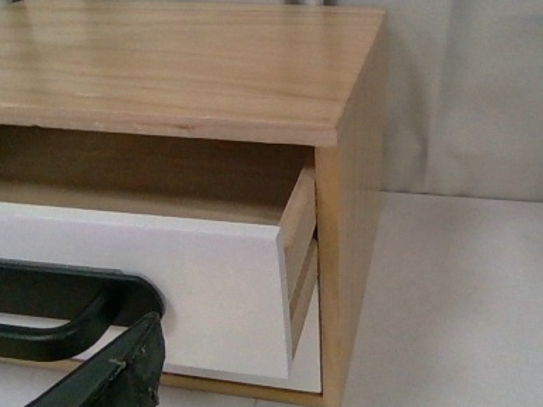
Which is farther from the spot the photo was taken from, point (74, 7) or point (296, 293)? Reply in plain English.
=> Ranking point (74, 7) and point (296, 293) by depth, the farther comes out as point (74, 7).
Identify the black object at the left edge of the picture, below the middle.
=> It is the handle on the front of the drawer.
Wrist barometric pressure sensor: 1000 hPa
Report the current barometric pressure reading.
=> 1000 hPa
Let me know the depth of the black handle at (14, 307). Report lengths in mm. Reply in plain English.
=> The black handle at (14, 307) sits 263 mm from the camera.
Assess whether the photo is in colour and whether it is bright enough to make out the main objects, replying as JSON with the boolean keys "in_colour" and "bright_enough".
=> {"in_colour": true, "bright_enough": true}
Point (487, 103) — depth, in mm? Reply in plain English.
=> From the viewpoint of this photo, point (487, 103) is 525 mm away.
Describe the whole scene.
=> A light wooden cabinet with a white-fronted drawer pulled partly open stands on a pale surface. A black handle is fixed to the drawer front, and a dark gripper finger reaches in from the bottom edge near it. Pale fabric-like material hangs in the background.
